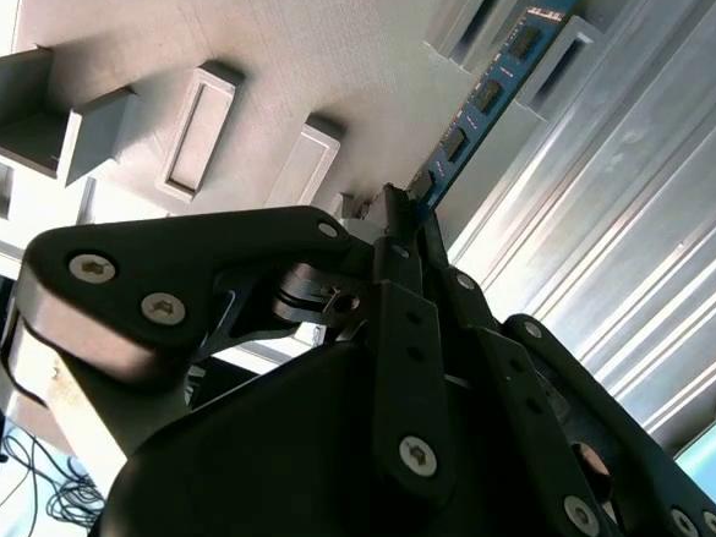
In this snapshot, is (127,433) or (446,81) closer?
(127,433)

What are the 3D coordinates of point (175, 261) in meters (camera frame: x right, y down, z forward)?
(-0.032, -0.001, 0.087)

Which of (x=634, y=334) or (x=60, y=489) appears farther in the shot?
(x=60, y=489)

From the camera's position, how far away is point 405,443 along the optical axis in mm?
68

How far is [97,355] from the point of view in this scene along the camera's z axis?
0.073m

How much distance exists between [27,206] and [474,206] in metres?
0.220

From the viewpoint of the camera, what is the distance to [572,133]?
0.212 meters

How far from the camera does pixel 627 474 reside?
9.0 centimetres

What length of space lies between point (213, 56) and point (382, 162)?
0.082 meters

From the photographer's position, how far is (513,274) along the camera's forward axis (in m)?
0.252

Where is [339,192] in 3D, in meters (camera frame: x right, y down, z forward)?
(-0.008, -0.035, 0.225)

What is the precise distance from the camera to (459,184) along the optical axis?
220 mm

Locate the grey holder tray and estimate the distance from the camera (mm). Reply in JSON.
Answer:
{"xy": [261, 39], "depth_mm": 191}

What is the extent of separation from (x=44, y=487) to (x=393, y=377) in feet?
6.262

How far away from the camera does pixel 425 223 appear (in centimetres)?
15.0

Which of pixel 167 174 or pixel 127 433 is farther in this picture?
pixel 167 174

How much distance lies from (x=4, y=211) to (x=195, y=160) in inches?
4.52

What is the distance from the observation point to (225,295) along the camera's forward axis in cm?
9.7
